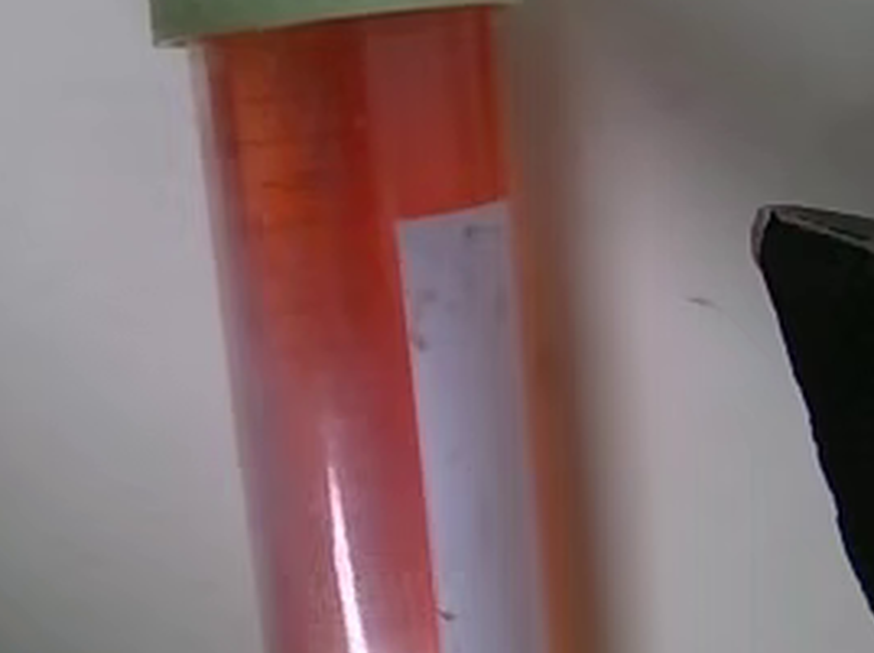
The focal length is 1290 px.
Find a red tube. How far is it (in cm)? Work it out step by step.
Position in the image: (375, 371)
Opposite edges: (228, 349), (526, 325)
Apparent size = sqrt((526 - 228)^2 + (349 - 325)^2) = 299 px
True size ≈ 2.8 cm
Distance from the camera = focal length * true size / apparent size = 1290 * 2.8 / 299 = 12.1 cm
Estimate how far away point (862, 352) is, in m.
0.088
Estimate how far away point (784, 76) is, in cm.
12.1
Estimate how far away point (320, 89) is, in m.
0.111
